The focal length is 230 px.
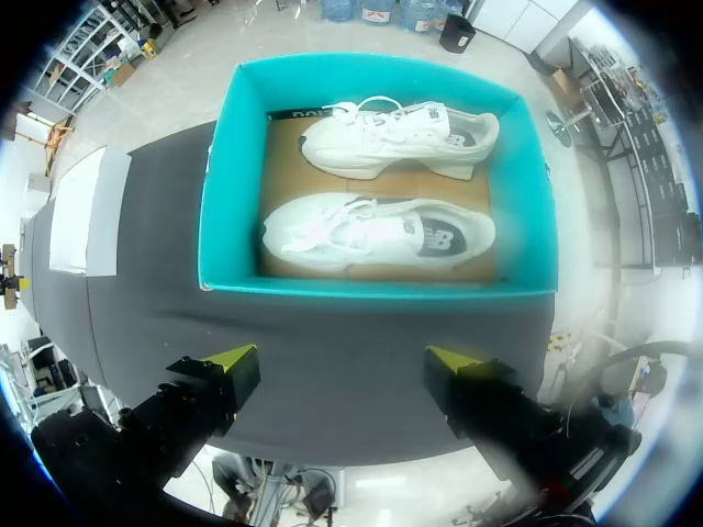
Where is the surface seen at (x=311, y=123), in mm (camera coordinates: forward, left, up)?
(334, 55, 240)

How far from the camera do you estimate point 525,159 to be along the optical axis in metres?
0.227

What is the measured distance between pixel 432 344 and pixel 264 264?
0.300 metres

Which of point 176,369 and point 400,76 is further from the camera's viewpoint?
point 400,76

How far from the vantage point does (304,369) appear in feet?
1.151

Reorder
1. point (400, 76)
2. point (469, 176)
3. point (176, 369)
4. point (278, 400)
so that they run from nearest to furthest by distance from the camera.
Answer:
1. point (176, 369)
2. point (400, 76)
3. point (469, 176)
4. point (278, 400)

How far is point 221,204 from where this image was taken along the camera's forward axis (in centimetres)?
21.7

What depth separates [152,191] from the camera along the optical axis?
343mm

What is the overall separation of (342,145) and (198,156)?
0.288 m

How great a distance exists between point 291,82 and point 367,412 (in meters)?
0.541

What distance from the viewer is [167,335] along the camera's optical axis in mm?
347

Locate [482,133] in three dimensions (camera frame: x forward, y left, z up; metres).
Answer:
(0.242, -0.193, 0.186)

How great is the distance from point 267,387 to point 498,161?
21.75 inches

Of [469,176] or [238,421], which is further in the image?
[238,421]

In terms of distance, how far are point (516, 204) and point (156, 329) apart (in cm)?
68.3

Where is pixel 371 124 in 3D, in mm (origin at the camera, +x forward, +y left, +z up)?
(256, -35, 182)

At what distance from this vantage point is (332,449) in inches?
13.99

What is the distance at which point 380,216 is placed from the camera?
24.9 cm

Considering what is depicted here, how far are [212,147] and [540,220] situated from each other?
1.298 ft

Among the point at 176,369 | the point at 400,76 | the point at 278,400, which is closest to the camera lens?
the point at 176,369

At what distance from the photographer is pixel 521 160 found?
0.780ft

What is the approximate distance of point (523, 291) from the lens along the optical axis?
0.653ft

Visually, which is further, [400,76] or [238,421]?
[238,421]
